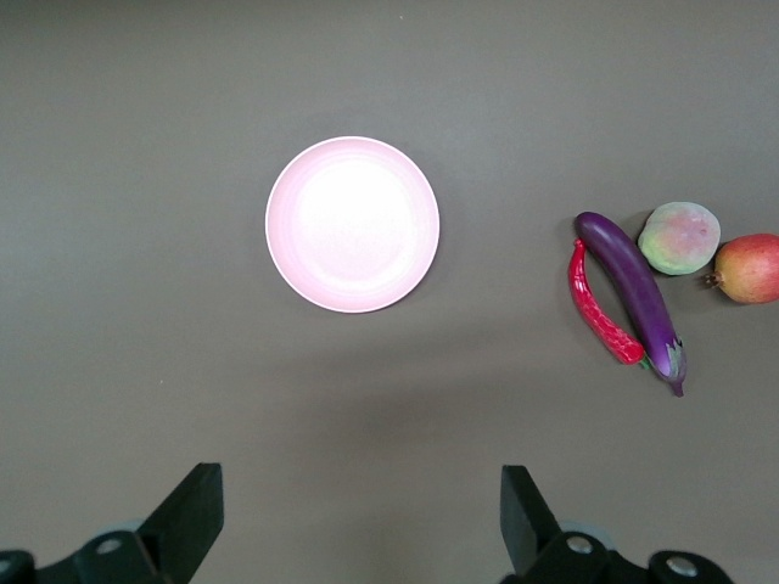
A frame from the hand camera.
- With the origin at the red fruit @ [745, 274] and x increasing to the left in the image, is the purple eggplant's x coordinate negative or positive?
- positive
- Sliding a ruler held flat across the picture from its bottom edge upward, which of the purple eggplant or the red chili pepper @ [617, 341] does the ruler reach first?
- the red chili pepper
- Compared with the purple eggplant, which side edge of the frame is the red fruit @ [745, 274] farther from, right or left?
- left
